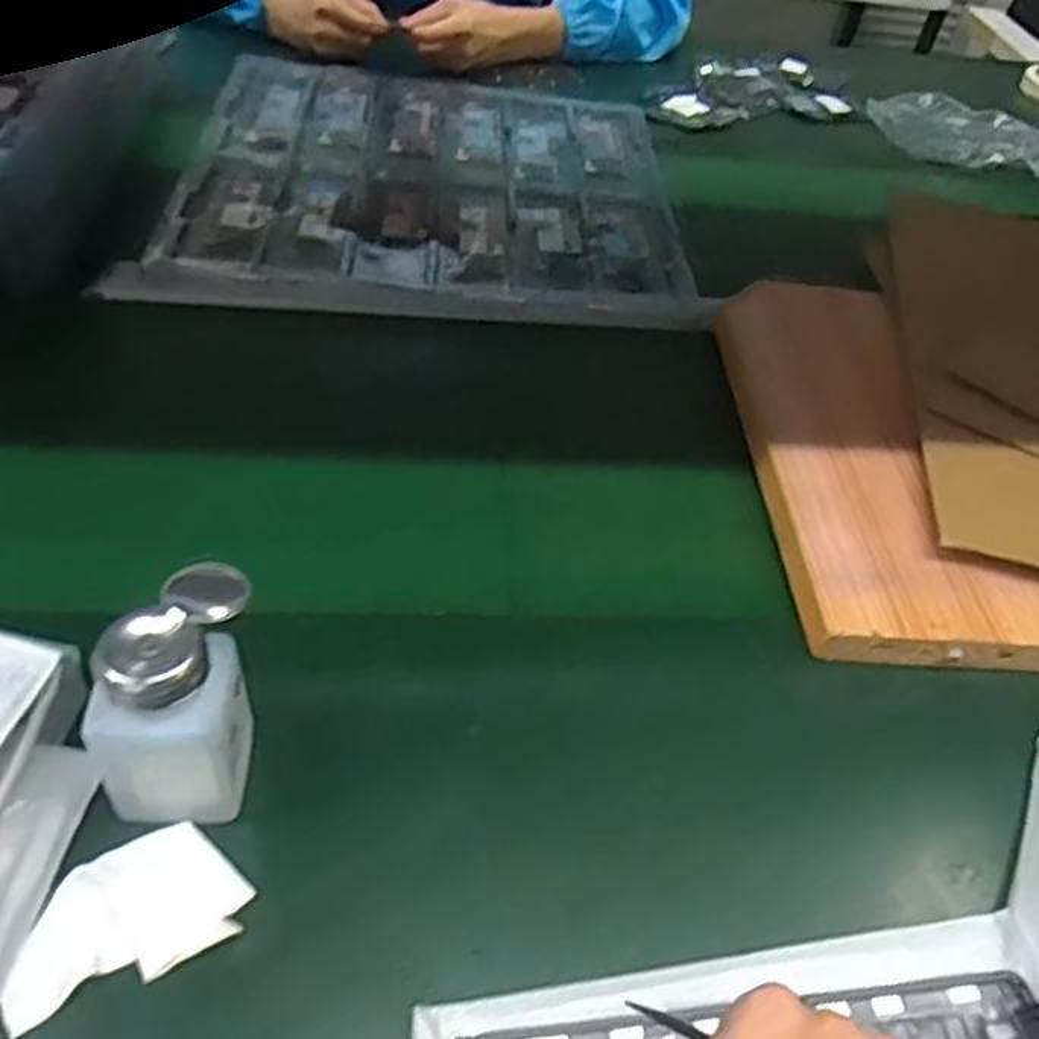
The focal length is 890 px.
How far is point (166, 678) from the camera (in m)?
0.356
